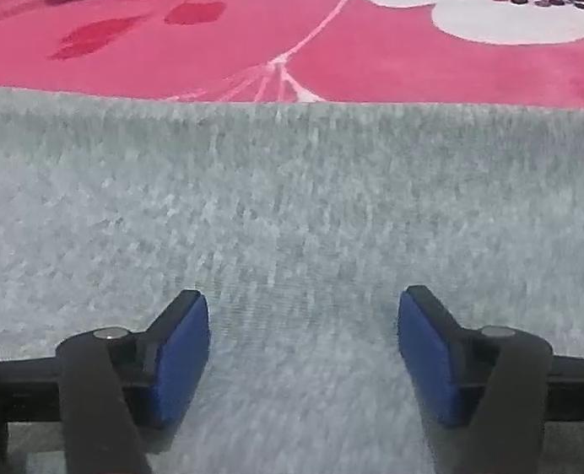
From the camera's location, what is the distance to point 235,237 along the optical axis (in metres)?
0.168

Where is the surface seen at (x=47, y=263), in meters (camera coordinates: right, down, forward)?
(-0.067, 0.008, 0.164)

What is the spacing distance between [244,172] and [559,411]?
4.56 inches

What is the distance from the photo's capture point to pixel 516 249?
0.168 meters

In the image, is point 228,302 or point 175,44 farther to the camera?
point 175,44

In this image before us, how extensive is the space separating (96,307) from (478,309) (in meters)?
0.094

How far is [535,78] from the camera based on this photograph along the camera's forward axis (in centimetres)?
29.7

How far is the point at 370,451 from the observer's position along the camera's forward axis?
0.391ft

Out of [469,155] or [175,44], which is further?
[175,44]

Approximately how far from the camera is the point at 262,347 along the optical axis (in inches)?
5.61

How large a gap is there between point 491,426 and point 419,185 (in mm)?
117

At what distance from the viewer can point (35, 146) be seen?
19.6 centimetres

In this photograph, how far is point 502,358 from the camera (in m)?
0.093

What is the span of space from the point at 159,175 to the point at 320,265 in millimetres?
58

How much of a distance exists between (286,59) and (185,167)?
0.615 ft

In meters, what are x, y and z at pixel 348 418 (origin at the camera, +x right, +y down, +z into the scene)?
(0.011, 0.038, 0.126)

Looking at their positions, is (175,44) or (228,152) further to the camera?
(175,44)

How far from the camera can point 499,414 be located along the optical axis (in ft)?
0.254

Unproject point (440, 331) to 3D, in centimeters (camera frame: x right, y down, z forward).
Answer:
(2.7, 1.7, 11.1)

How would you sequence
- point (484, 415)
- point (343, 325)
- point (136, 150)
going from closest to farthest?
point (484, 415) < point (343, 325) < point (136, 150)

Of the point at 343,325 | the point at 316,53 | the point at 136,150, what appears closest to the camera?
the point at 343,325

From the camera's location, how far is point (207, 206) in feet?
0.578

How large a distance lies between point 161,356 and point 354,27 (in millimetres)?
316
